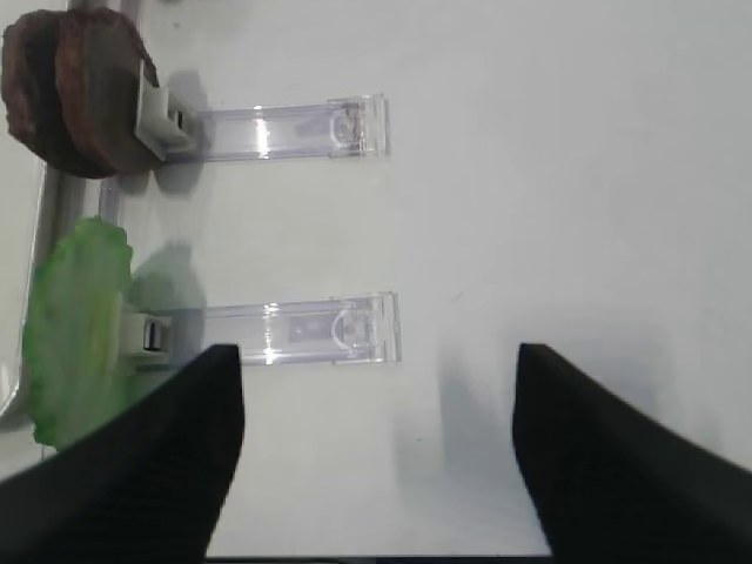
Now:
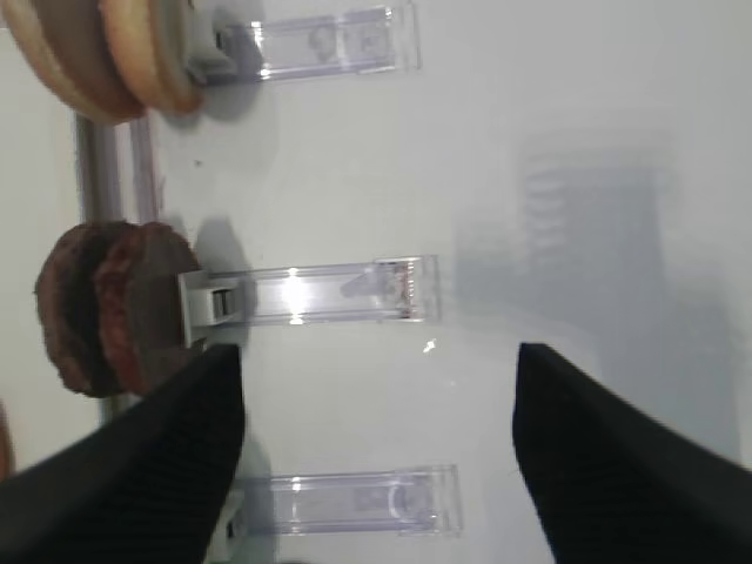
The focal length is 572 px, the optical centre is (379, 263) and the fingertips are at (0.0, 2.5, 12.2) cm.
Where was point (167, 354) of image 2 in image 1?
[115, 121]
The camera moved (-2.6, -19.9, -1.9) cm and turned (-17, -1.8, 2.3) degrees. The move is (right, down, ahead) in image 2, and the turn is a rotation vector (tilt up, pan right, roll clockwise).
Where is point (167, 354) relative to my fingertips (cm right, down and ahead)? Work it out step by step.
Match in image 1: (115, 121)
Lens distortion: small
With the camera's turn undone = (115, 121) rotated by (17, 1.8, -2.3) degrees = (95, -63)
Shift in y = -63 - 354 = -417 px
Pixels from centre = -63 - 263 = -326 px
Depth = (focal length · move down - pixels from centre · move ahead) / shift = (572 · (-19.9) - (-326) · (-1.9)) / (-417) = (-11382.8 - 619.4) / (-417) = -12002.2 / (-417) = 28.8 cm
Right of the camera = (x - centre x) · depth / focal length = (167 - 379) · 28.8 / 572 = -10.7 cm
Down from the camera = (y - centre y) · depth / focal length = (354 - 263) · 28.8 / 572 = 4.6 cm
From the fingertips = (right, down, depth) - fingertips = (-10.7, 4.6, 28.8) - (0.0, 2.5, 12.2) = (-10.7, 2.1, 16.6) cm
Between the fingers? no
